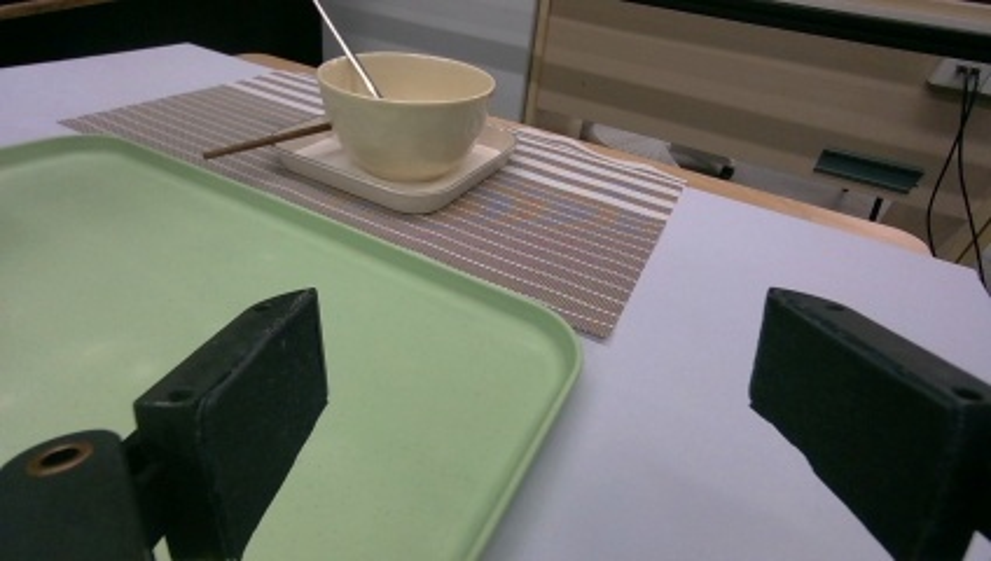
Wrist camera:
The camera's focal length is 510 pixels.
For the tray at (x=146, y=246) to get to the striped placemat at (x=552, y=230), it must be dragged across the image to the right.
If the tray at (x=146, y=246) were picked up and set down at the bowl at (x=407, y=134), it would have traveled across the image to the right.
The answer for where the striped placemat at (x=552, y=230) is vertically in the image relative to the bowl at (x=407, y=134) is down.
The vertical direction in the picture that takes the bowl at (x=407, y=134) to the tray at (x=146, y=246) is down.
